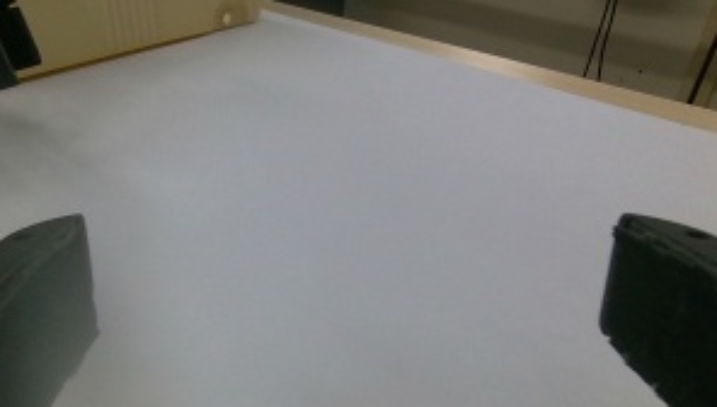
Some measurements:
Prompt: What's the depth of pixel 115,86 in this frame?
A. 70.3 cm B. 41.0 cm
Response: B

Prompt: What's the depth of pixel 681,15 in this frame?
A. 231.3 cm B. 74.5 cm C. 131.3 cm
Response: C

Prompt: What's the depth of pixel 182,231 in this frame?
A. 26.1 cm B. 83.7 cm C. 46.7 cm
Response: A

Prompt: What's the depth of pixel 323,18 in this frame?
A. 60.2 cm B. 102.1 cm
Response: A

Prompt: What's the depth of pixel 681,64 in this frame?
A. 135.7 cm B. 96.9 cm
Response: A

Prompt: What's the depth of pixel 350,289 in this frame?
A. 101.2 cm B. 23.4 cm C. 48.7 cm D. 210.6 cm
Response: B

